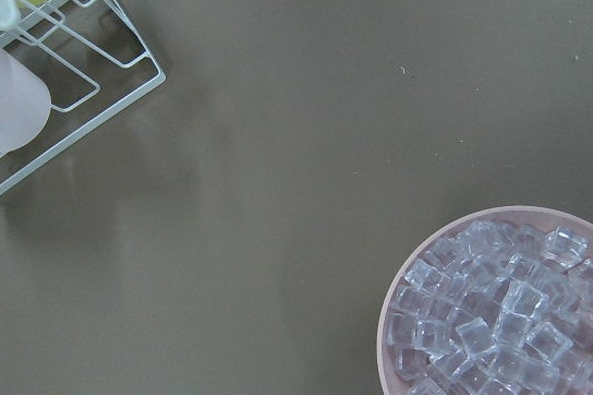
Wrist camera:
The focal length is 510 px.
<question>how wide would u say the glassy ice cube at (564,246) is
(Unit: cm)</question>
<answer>3.0 cm</answer>
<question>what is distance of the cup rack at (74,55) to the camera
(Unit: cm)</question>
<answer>49.7 cm</answer>
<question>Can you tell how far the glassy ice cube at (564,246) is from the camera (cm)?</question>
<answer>36.9 cm</answer>
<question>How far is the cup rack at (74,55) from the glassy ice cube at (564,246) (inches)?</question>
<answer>18.5 in</answer>
